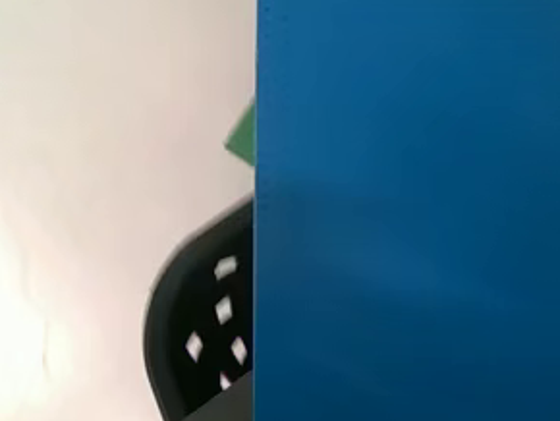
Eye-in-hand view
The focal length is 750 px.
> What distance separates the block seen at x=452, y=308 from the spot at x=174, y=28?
That's roughly 221 mm.
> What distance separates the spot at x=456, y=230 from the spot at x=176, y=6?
That's roughly 224 mm.
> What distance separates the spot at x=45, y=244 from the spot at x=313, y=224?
That's roughly 215 mm.
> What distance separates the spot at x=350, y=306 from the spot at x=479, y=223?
That's roughly 16 mm.
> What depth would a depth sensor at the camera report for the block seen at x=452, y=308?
Maybe 74 mm.
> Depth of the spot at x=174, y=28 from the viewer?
Maybe 275 mm.
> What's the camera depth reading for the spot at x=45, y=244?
Estimated at 275 mm.
